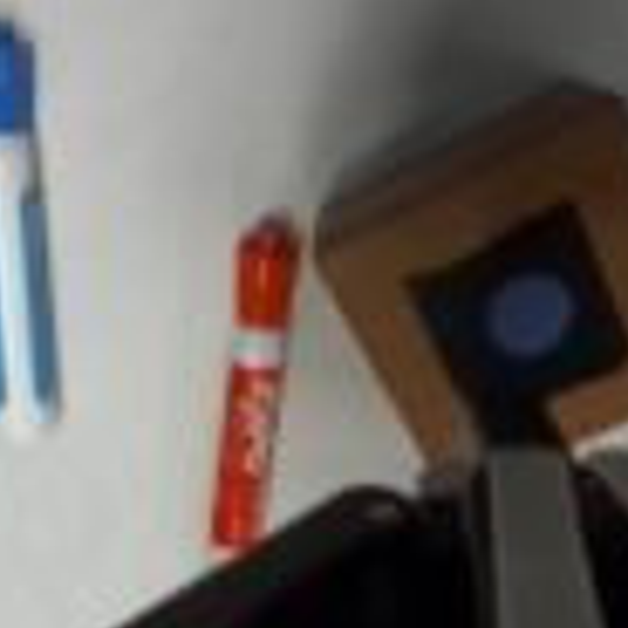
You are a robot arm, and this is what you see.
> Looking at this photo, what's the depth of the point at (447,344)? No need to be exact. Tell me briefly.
The depth is 21 cm.
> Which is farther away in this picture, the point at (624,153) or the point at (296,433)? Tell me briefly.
The point at (296,433) sits farther back.
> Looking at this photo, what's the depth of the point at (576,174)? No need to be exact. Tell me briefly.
About 20 cm from the camera.
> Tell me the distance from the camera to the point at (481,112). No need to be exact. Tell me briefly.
Estimated at 23 cm.
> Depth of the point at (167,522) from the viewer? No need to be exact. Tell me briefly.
It's 28 cm away.
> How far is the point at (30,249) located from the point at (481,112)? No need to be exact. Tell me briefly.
Around 13 cm, point to point.
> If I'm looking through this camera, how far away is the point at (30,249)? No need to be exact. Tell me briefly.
It's about 24 cm away.
